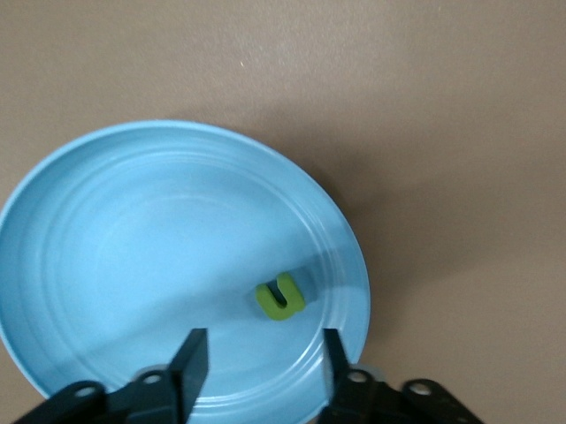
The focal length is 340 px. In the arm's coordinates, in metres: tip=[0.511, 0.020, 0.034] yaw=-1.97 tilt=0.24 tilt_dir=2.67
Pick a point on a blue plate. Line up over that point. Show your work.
Blue plate: pixel (133, 239)
Where the gripper would land: (268, 309)
Offset right in the image ≈ -0.074 m
Offset up in the image ≈ 0.040 m
Image right, in the arm's axes = (cos(yaw), sin(yaw)) = (cos(-1.97), sin(-1.97)) = (-0.389, -0.921)
Image up, in the arm's axes = (-sin(yaw), cos(yaw)) = (0.921, -0.389)
Move = offset right × image right + offset up × image up = -0.074 × (-0.389, -0.921) + 0.040 × (0.921, -0.389) = (0.066, 0.053) m
New position = tip + move = (0.511, 0.020) + (0.066, 0.053) = (0.577, 0.073) m
Distance to move = √(0.066² + 0.053²) = 0.085 m
Lined up already (within 0.02 m)? 0.085 ≥ 0.02, so no
